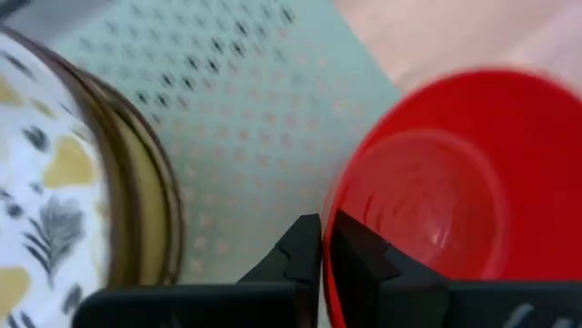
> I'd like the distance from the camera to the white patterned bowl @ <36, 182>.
In this image, the depth of the white patterned bowl @ <36, 182> is roughly 111 mm.
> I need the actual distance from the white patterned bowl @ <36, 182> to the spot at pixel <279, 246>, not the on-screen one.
Going straight from the white patterned bowl @ <36, 182> to the spot at pixel <279, 246> covers 101 mm.
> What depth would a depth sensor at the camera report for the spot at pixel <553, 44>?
The camera's distance to the spot at pixel <553, 44> comes out to 292 mm.
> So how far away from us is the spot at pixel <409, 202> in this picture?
The distance from the camera to the spot at pixel <409, 202> is 136 mm.
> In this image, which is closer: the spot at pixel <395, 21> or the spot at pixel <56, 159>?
Looking at the spot at pixel <395, 21> and the spot at pixel <56, 159>, what sits nearer the lens is the spot at pixel <56, 159>.
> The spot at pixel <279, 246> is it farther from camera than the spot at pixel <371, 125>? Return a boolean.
false
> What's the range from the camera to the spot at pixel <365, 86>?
The range from the camera to the spot at pixel <365, 86> is 151 mm.
